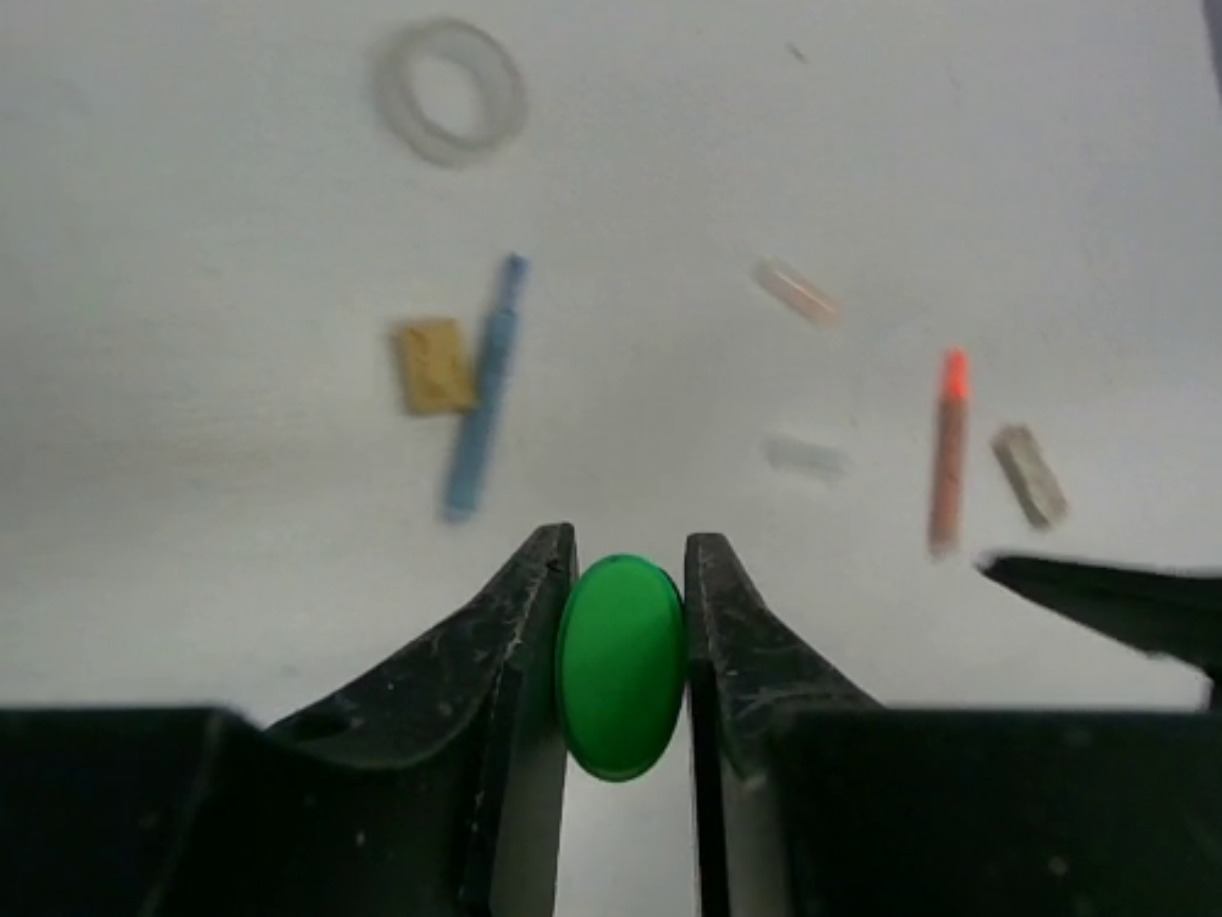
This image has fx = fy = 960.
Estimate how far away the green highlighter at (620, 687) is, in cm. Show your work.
Physical size ≈ 3.0 cm
Opposite edges: (620, 556), (620, 781)
Apparent size = 781 - 556 = 225 px
Depth = focal length × physical size / apparent size = 960 × 3.0 / 225 = 12.8 cm
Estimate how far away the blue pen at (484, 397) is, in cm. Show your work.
Physical size ≈ 10.5 cm
Opposite edges: (456, 519), (518, 257)
Apparent size = √((518 - 456)² + (519 - 257)²) = 269 px
Depth = focal length × physical size / apparent size = 960 × 10.5 / 269 = 37.5 cm
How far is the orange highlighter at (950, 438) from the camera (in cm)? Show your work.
Physical size ≈ 10.6 cm
Opposite edges: (942, 554), (957, 351)
Apparent size = √((957 - 942)² + (554 - 351)²) = 204 px
Depth = focal length × physical size / apparent size = 960 × 10.6 / 204 = 49.9 cm
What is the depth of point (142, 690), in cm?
30.0
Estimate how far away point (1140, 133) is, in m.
0.61
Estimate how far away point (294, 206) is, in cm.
33.9
